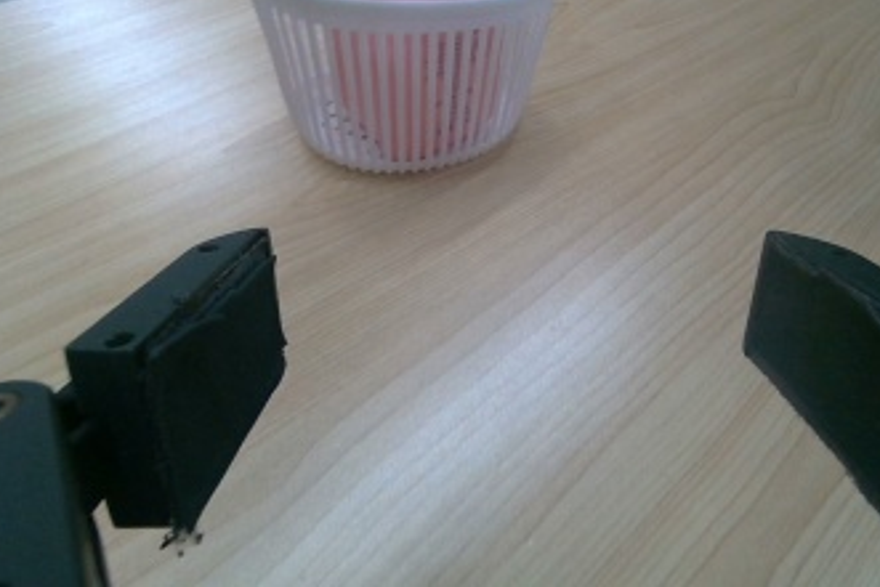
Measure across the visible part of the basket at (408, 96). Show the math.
True span: about 11.8 cm
Opposite edges: (275, 61), (535, 61)
Span in pixels = 535 - 275 = 260 px
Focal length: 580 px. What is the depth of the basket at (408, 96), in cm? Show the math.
Depth = focal length * true span / span in pixels = 580 * 11.8 / 260 = 26.3 cm
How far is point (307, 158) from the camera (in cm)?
29.9
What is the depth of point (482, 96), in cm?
26.2
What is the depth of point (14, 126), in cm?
30.3
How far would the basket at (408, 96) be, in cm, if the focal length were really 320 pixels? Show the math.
Depth = focal length * true span / span in pixels = 320 * 11.8 / 260 = 14.5 cm
